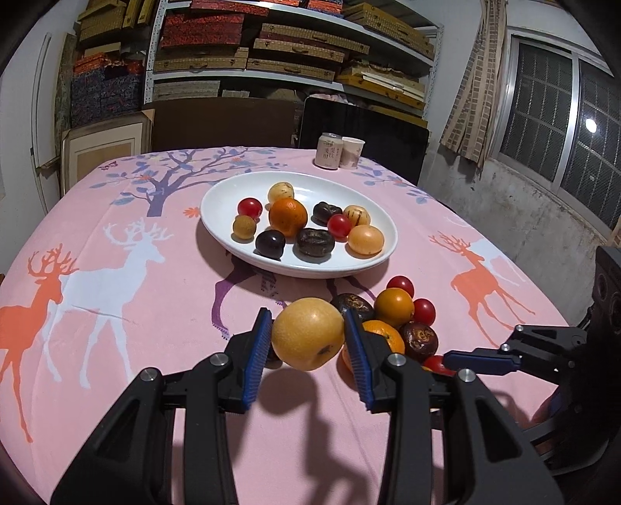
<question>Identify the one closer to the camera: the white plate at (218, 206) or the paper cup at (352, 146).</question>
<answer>the white plate</answer>
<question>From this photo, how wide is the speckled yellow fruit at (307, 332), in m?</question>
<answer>0.040m</answer>
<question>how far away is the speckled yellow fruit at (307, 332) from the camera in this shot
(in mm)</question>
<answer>111mm</answer>
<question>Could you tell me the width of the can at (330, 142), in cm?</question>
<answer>6.4cm</answer>
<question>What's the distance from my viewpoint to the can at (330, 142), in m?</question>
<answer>0.547m</answer>
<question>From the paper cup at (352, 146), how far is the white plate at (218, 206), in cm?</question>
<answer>43.2cm</answer>
